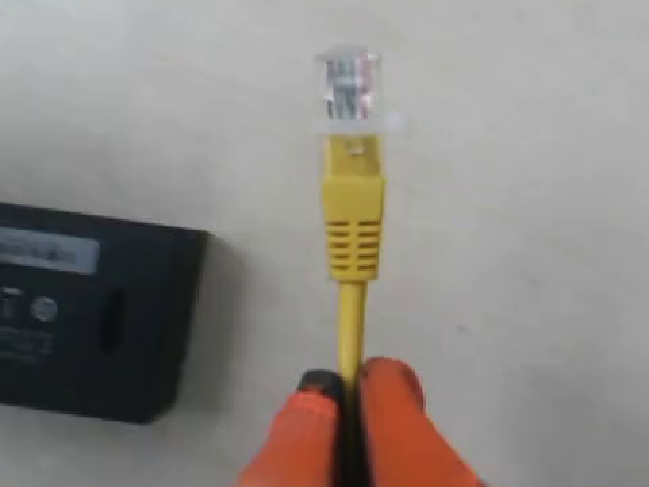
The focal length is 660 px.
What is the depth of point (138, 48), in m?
0.20
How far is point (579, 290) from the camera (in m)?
0.19
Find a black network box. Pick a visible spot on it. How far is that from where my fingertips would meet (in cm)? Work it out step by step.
Where the fingertips would meet: pixel (352, 429), depth ≈ 12.0 cm
Black network box: pixel (56, 310), depth ≈ 17.1 cm
Ahead = object depth − fingertip depth = 17.1 − 12.0 = 5.1 cm
Right of the fingertips ≈ -7.5 cm
Down from the fingertips ≈ -1.6 cm
Straight-line distance = √(ahead² + right² + down²) = √(5.1² + (-7.5)² + (-1.6)²) = 9.2 cm
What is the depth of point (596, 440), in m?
0.19
